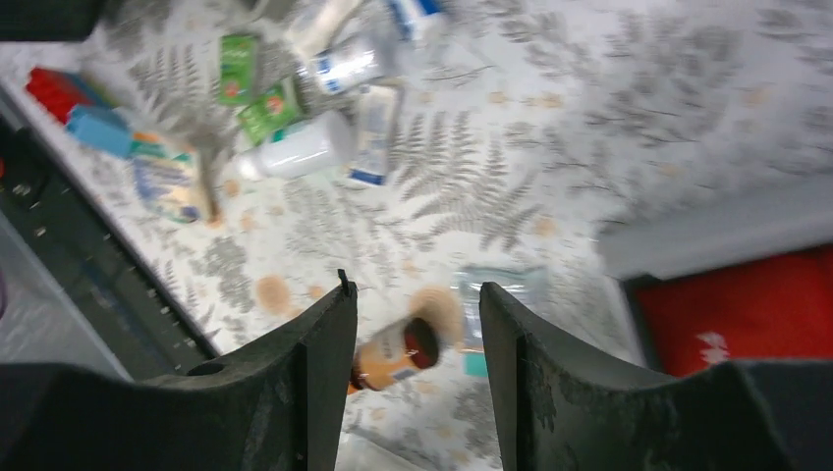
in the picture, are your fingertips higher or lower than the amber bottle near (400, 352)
higher
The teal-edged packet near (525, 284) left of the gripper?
no
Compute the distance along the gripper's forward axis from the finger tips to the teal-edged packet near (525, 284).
approximately 4.4in
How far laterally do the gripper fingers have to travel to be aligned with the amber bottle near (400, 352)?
0.6in left
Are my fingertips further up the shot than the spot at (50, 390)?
yes
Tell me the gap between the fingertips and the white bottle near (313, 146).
approximately 9.1in
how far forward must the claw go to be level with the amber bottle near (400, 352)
approximately 2.8in
